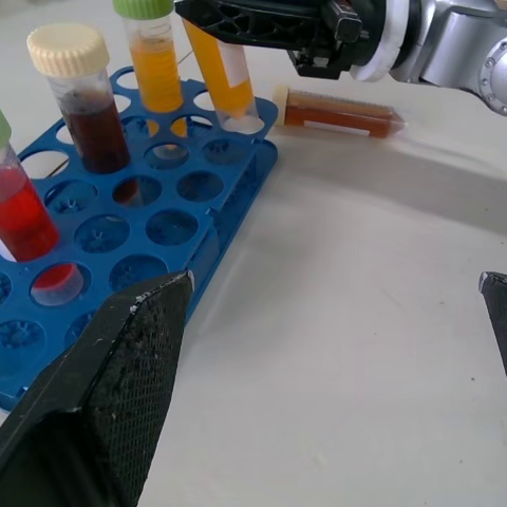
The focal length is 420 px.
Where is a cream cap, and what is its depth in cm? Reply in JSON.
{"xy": [67, 50], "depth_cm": 19.7}
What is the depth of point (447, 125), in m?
0.396
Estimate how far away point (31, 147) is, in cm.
26.6
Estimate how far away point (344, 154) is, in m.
0.354
